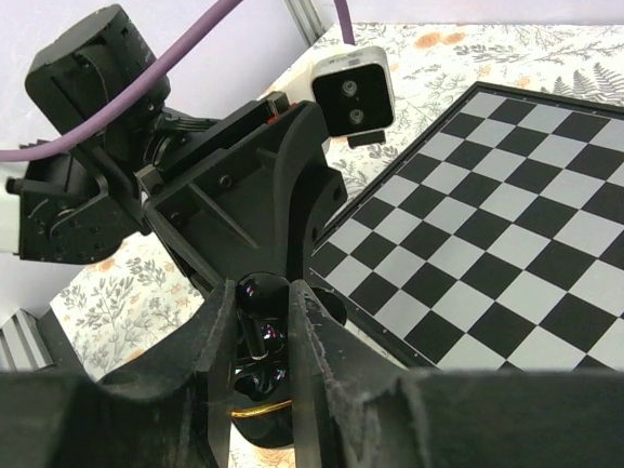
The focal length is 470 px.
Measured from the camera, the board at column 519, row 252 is 38.6cm away.
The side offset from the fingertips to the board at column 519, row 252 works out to 21.2cm to the right.
